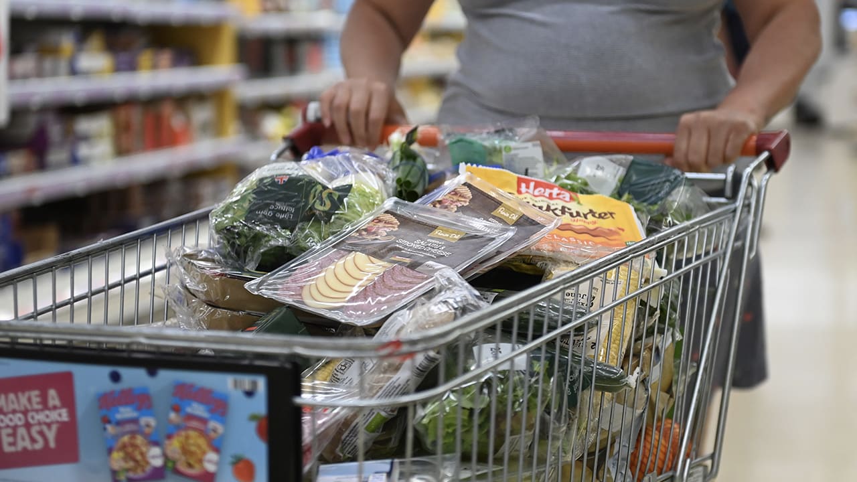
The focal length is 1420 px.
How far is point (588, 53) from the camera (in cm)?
165.1
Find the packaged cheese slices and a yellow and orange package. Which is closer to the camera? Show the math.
Packaged cheese slices: pixel (382, 262), depth ~ 118.7 cm
Yellow and orange package: pixel (575, 213), depth ~ 132.2 cm
Depths: 118.7 < 132.2
Closer to the camera: packaged cheese slices
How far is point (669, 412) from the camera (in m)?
1.289
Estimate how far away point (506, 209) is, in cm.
127.4
